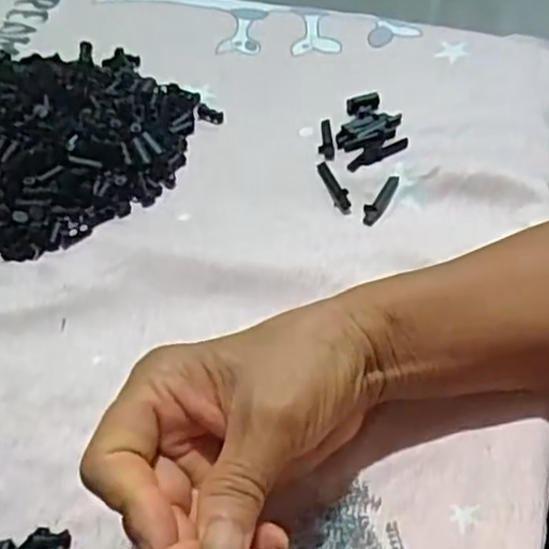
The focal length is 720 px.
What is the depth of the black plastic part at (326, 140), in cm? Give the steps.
Endpoints: (326, 119), (326, 159)
True span ≈ 2.6 cm
Apparent span = 159 - 119 = 40 px
Depth = focal length · true span / apparent span = 720 · 2.6 / 40 = 46.8 cm
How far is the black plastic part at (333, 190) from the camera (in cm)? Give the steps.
Endpoints: (321, 161), (348, 213)
True span ≈ 3.5 cm
Apparent span = √((348 - 321)² + (213 - 161)²) = 59 px
Depth = focal length · true span / apparent span = 720 · 3.5 / 59 = 42.7 cm
